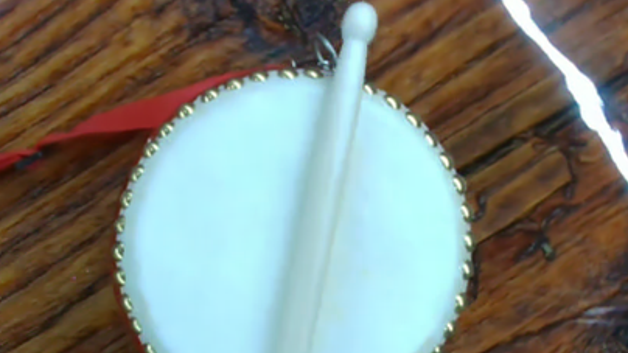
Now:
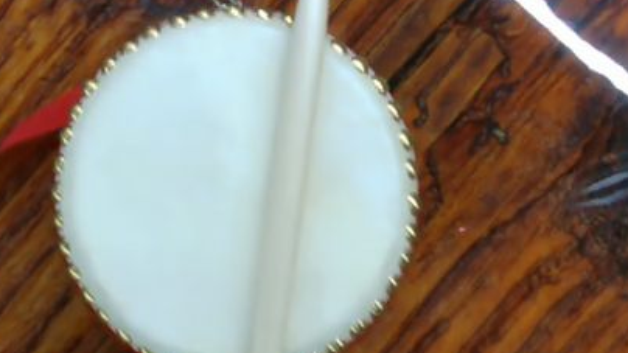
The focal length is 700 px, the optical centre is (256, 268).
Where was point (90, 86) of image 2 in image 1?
[187, 109]
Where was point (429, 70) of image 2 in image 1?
[497, 171]
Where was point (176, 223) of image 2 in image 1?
[231, 259]
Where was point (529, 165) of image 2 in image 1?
[567, 286]
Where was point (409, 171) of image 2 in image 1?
[463, 271]
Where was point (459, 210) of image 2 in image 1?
[489, 310]
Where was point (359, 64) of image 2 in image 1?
[444, 157]
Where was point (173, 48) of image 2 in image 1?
[270, 95]
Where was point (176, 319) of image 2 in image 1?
[205, 349]
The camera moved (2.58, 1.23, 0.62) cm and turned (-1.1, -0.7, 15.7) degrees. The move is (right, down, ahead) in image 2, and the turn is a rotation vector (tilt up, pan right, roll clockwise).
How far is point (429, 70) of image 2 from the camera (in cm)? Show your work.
Same point in image 1: (497, 171)
Lens distortion: small
With the camera's turn undone = (497, 171) rotated by (1.1, 0.7, -15.7) degrees = (470, 94)
Shift in x = 470 - 429 = 41 px
Pixels from centre = 470 - 256 = 214 px
Depth = (focal length * move right - pixels from centre * move ahead) / shift = (700 * 2.58 - 214 * 0.62) / 41 = (1806 - 132.68) / 41 = 1673.32 / 41 = 40.8 cm
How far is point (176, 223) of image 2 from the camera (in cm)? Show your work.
Same point in image 1: (231, 259)
Lens distortion: small
With the camera's turn undone = (231, 259) rotated by (1.1, 0.7, -15.7) degrees = (236, 252)
Shift in x = 236 - 176 = 60 px
Pixels from centre = 236 - 256 = -20 px
Depth = (focal length * move right - pixels from centre * move ahead) / shift = (700 * 2.58 - (-20) * 0.62) / 60 = (1806 - (-12.4)) / 60 = 1818.4 / 60 = 30.3 cm
